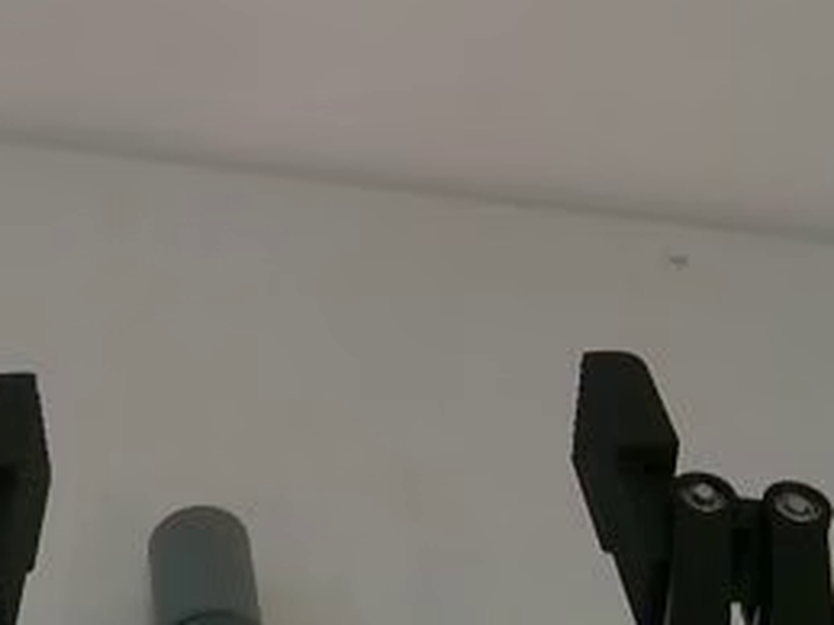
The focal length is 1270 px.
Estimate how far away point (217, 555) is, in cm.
32.6
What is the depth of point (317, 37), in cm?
55.2
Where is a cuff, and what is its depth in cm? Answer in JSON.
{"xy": [207, 581], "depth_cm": 31.6}
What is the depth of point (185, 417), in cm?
40.2
